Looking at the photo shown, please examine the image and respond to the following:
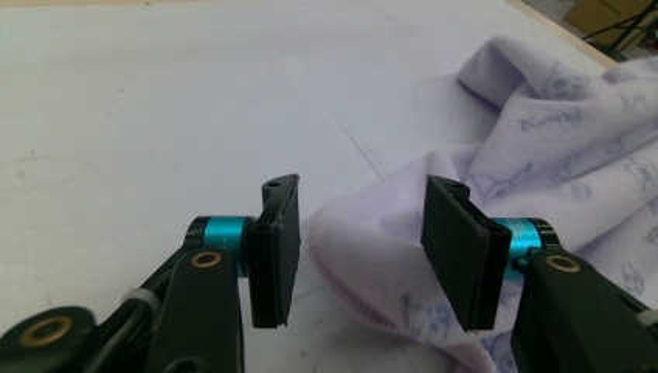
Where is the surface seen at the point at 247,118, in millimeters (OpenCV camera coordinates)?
(-45, -37, 185)

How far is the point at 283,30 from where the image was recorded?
25.1 cm

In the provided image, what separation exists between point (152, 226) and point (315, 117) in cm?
10.5

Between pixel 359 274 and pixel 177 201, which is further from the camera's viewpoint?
pixel 177 201

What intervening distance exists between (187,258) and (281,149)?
0.11 metres

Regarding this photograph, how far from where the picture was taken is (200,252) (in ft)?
0.23

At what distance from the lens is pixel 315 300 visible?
13.1 centimetres

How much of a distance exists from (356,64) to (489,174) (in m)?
0.13

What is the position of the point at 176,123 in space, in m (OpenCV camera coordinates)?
(-0.078, -0.032, 0.172)

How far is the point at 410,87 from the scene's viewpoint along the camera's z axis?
240 millimetres

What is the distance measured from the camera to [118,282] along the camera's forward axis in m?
0.12

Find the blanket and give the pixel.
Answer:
(373, 257)

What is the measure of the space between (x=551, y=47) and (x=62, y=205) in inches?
16.94

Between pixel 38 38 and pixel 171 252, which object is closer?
pixel 171 252

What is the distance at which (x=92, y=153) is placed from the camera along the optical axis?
5.91 inches

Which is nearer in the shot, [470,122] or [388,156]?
[388,156]

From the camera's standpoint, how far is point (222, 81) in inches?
7.85

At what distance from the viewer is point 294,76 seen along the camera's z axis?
8.57 inches
